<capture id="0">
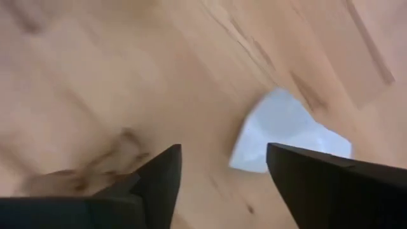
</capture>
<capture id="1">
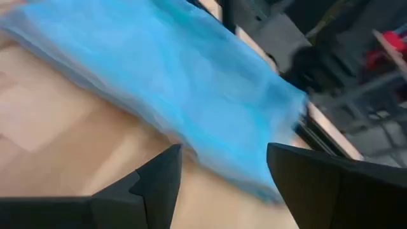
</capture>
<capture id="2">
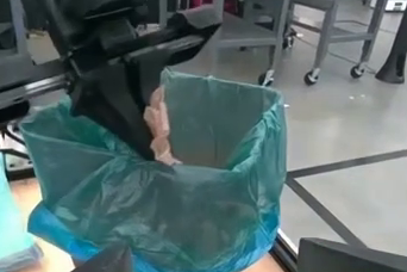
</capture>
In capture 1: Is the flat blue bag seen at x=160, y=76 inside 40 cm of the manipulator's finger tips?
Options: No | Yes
Yes
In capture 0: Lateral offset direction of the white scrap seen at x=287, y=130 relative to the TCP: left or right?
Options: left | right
right
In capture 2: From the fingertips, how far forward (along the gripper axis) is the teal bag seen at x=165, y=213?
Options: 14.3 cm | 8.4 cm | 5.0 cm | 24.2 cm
14.3 cm
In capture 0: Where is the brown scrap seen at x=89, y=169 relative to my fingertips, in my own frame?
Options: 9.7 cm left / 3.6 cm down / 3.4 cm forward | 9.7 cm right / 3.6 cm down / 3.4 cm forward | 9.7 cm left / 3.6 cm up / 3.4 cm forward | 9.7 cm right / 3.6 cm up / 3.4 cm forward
9.7 cm left / 3.6 cm down / 3.4 cm forward
